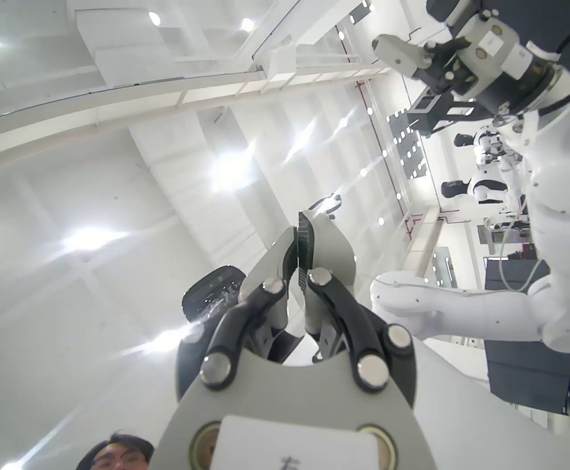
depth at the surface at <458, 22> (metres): 0.20
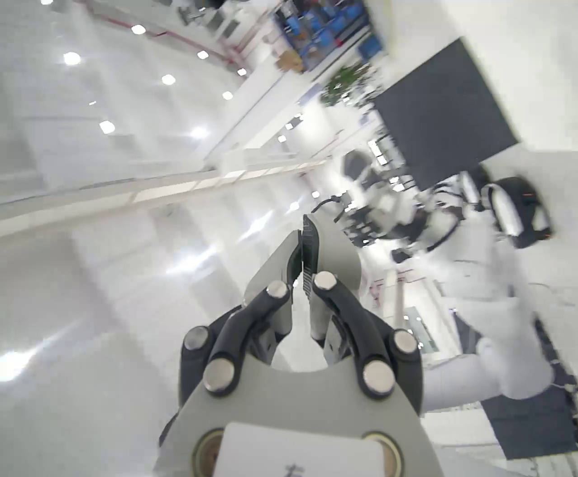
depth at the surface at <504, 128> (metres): 1.12
